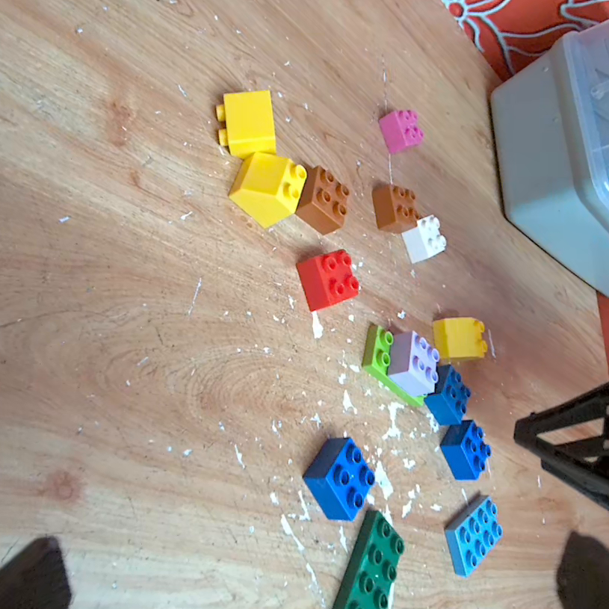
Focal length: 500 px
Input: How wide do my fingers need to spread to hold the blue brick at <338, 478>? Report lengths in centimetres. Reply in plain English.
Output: 3.8 centimeters
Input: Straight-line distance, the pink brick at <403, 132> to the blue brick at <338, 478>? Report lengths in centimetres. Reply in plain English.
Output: Just about 28.9 centimeters.
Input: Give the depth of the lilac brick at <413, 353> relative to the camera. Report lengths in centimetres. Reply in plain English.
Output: Looks like 35.9 centimeters.
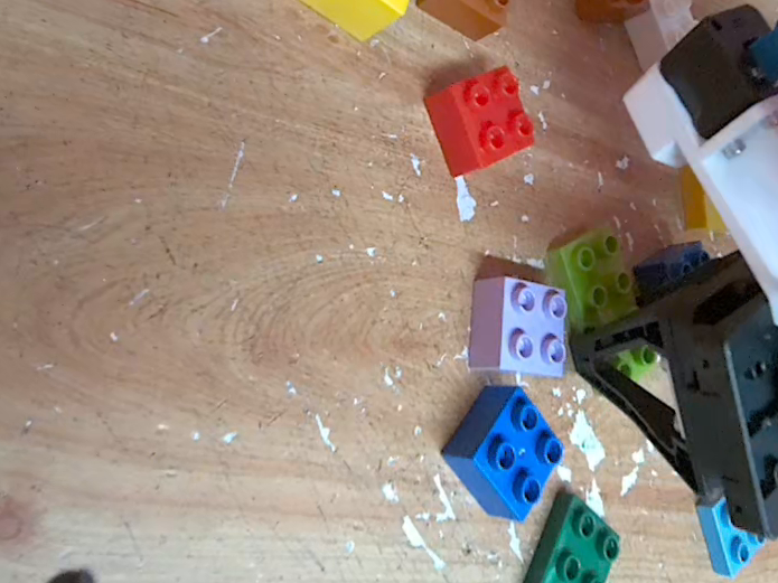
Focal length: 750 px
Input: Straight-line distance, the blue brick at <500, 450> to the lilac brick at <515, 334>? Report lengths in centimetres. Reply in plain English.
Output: Just about 3.9 centimeters.
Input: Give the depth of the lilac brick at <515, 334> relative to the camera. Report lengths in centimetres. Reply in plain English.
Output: Looks like 28.3 centimeters.
